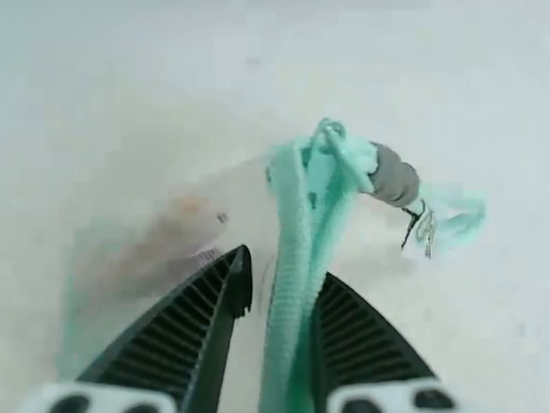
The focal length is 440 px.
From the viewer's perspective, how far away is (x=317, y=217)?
0.124 metres

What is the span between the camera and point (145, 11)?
0.941ft

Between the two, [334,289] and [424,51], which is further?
[424,51]

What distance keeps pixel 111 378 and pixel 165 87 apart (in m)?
0.223

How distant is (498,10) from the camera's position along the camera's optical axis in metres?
0.252

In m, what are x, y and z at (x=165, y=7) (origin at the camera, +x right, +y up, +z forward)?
(-0.071, 0.129, 0.285)

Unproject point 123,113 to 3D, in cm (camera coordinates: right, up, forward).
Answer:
(-9.5, 5.8, 27.7)

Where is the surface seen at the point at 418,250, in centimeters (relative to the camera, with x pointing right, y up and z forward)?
(7.8, -2.4, 23.7)

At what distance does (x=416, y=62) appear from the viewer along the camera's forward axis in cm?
25.4

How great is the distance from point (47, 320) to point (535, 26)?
0.330 metres

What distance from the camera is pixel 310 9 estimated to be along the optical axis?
27.0 centimetres

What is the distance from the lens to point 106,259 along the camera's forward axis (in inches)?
10.34

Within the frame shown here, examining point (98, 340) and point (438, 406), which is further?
point (98, 340)

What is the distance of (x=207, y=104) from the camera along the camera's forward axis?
0.884 ft

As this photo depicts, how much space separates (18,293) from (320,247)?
0.225m

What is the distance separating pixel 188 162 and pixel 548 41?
0.219 metres

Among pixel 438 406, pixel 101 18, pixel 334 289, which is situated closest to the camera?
pixel 438 406

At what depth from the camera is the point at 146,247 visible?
0.260 m

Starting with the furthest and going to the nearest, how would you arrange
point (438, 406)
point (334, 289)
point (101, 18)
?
point (101, 18)
point (334, 289)
point (438, 406)

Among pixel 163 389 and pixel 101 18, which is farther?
pixel 101 18

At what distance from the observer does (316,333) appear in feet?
0.337

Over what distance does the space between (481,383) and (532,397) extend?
1.00 inches

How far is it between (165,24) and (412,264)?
0.212 m
